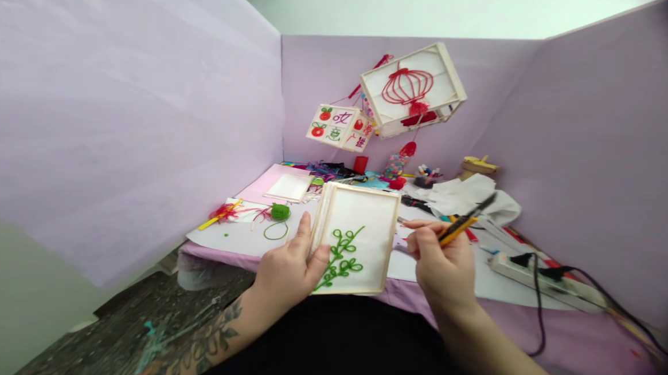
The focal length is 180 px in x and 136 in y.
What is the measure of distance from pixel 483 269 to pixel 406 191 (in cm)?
37.0

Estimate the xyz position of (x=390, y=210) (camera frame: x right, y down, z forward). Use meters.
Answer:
(0.090, 0.048, 0.301)

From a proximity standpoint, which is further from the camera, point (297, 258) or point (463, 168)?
point (463, 168)

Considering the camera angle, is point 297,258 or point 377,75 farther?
point 377,75

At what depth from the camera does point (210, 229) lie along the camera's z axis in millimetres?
403

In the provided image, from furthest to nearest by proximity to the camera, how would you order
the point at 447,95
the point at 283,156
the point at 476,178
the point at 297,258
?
the point at 283,156
the point at 476,178
the point at 447,95
the point at 297,258

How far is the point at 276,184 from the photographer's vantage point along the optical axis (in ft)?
2.021

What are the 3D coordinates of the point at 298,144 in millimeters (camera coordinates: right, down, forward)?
(-169, -276, 842)

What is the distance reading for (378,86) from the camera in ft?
1.578

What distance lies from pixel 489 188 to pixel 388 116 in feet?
1.337

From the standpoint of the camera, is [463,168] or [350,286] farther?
[463,168]

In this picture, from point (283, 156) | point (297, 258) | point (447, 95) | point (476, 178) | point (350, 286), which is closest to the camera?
point (297, 258)

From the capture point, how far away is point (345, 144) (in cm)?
56.8

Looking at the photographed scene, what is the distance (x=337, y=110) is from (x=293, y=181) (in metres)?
0.342

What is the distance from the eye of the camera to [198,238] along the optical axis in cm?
37.1

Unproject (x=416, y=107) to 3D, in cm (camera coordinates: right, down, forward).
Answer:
(20.1, -26.1, 45.4)

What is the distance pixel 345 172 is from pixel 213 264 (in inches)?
23.57

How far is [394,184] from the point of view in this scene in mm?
712

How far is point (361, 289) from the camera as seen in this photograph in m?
0.271

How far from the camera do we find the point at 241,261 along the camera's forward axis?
1.155 ft

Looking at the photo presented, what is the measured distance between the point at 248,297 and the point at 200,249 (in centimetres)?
23.0

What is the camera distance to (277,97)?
25.60 inches

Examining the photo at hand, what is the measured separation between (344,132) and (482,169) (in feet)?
1.479
